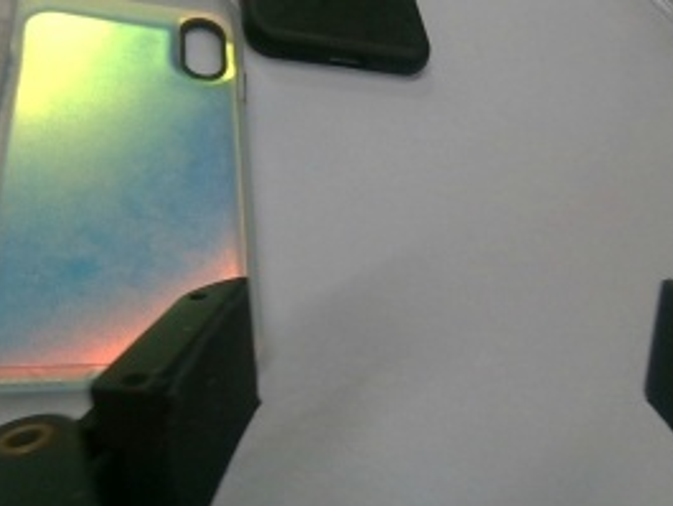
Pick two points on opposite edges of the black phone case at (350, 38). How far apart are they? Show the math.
True size ≈ 7.4 cm
Edges: (247, 38), (425, 38)
Size in pixels = 425 − 247 = 178 px
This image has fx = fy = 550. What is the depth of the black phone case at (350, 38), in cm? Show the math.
Depth = focal length × true size / size in pixels = 550 × 7.4 / 178 = 22.9 cm
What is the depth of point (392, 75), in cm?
23.0
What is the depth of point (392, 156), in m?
0.210
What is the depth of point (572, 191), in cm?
23.6
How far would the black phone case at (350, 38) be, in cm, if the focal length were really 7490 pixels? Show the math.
Depth = focal length × true size / size in pixels = 7490 × 7.4 / 178 = 311.4 cm
